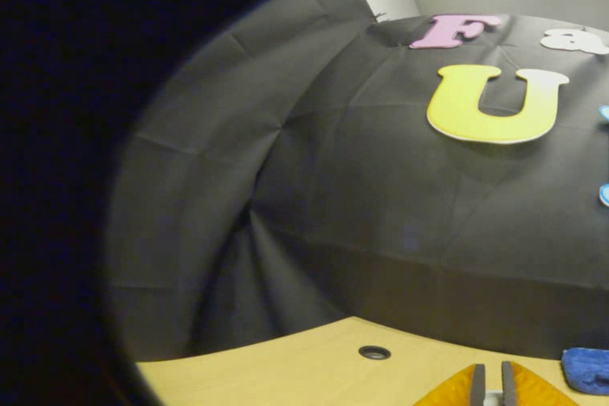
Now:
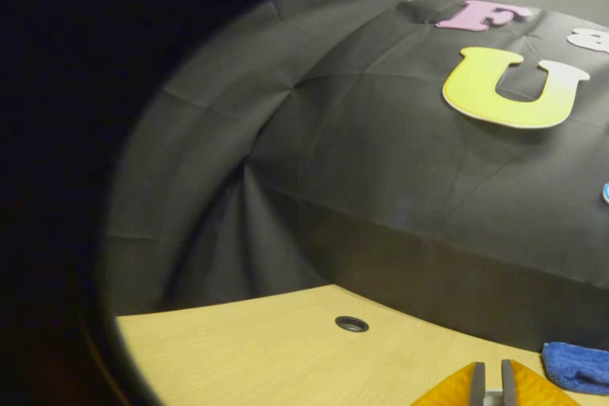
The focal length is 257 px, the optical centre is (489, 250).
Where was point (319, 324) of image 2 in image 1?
[343, 355]
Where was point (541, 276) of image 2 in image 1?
[551, 286]
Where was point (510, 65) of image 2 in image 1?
[489, 80]
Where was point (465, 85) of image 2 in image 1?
[448, 107]
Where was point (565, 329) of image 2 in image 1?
[583, 335]
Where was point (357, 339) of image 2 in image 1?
[381, 366]
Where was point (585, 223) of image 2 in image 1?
[586, 229]
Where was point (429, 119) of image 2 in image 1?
[418, 146]
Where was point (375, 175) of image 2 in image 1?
[376, 208]
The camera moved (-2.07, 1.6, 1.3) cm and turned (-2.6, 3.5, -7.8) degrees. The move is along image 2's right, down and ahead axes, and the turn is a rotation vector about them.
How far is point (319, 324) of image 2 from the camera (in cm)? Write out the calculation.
Match in image 1: (343, 355)
Lens distortion: too large to triangulate
Depth by eye: about 32.9 cm
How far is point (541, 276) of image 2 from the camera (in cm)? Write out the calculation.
Match in image 1: (551, 286)
Lens distortion: too large to triangulate
Depth by eye: about 50.9 cm
